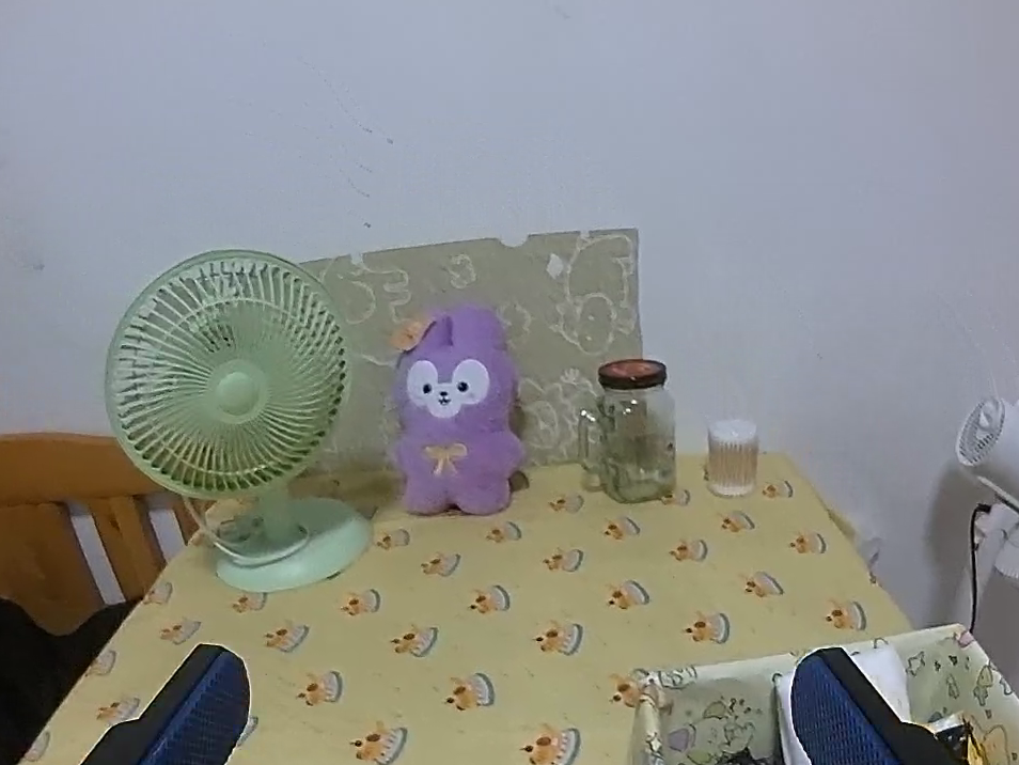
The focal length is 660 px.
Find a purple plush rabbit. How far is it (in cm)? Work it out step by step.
Pixel: (457, 418)
Opposite edges: (456, 309), (460, 513)
Span in pixels = sqrt((460 - 456)^2 + (513 - 309)^2) = 204 px
Real span ≈ 22.7 cm
Distance = focal length * real span / span in pixels = 660 * 22.7 / 204 = 73.4 cm
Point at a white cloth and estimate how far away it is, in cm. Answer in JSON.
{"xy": [888, 669], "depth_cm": 28.6}
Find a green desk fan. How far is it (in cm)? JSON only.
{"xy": [231, 396], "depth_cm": 48.7}
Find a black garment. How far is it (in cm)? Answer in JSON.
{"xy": [1, 685], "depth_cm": 67.6}
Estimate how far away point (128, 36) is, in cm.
59.2
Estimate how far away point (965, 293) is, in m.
0.707
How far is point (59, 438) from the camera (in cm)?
78.2
